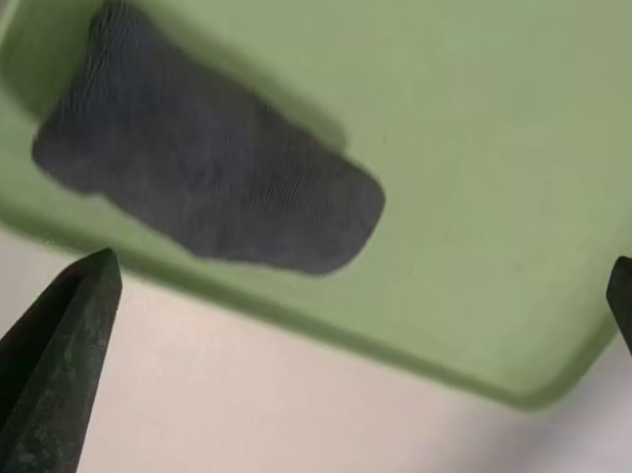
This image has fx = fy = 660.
What width must the gripper clear to close on the dark grey towel @ [161, 139] in mm?
58 millimetres
What's the z-distance of the dark grey towel @ [161, 139] from the camera in mm?
204 millimetres
How long is the dark grey towel @ [161, 139] in actual size in mm?
118 millimetres
